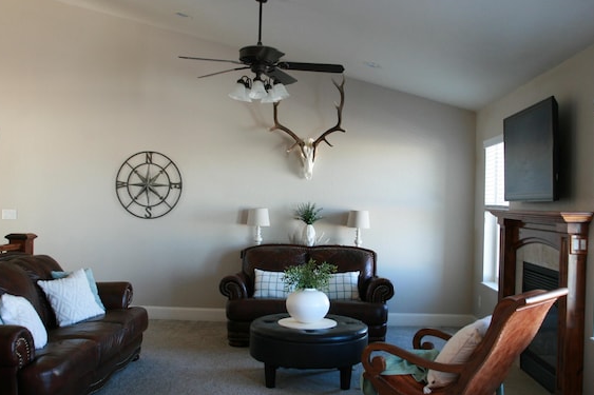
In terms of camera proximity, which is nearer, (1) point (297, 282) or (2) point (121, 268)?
(1) point (297, 282)

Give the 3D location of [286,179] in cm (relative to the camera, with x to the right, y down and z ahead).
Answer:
(-12, -21, 595)

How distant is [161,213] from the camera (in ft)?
19.7

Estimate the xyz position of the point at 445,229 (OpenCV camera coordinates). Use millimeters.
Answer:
(1747, 372, 5855)

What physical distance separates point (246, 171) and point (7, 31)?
3.33 m

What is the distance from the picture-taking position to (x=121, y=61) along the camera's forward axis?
6077 mm

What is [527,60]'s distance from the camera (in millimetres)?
3772

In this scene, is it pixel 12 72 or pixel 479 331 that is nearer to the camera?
pixel 479 331

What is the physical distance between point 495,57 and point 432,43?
50 centimetres

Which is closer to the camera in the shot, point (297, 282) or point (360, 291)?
point (297, 282)

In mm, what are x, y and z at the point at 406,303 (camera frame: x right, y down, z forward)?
(1293, 1256, 5879)

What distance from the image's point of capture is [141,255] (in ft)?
19.8

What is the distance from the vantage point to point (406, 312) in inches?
232

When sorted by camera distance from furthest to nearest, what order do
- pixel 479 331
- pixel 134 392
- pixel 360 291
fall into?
1. pixel 360 291
2. pixel 134 392
3. pixel 479 331

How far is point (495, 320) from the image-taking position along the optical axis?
8.39ft

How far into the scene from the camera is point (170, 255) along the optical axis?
602 cm

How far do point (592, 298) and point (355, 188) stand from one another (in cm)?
309

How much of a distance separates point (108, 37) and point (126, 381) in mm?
4116

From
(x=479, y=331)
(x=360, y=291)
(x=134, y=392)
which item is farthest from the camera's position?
(x=360, y=291)

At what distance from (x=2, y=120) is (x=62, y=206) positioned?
1.28 m

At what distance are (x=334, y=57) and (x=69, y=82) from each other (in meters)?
3.28

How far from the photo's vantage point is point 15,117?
241 inches

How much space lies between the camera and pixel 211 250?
599 centimetres
